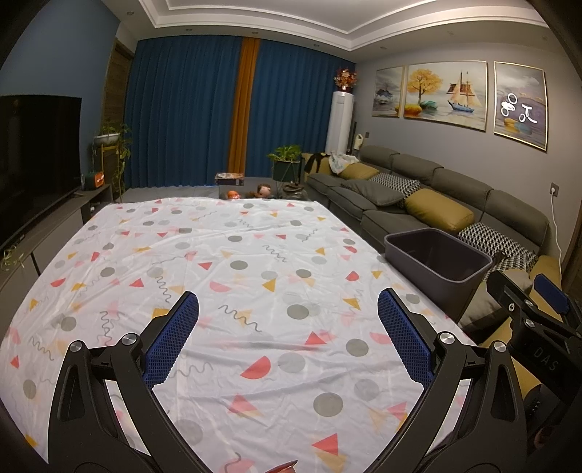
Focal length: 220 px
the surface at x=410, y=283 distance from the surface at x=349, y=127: 3.3 metres
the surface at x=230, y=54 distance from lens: 2.4 metres
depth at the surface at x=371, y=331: 0.3 metres
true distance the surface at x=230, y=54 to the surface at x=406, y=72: 2.5 metres
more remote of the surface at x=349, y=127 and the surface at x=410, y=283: the surface at x=349, y=127
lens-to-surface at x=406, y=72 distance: 2.0 metres
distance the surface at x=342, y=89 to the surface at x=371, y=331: 3.7 metres
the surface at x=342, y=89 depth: 2.9 metres
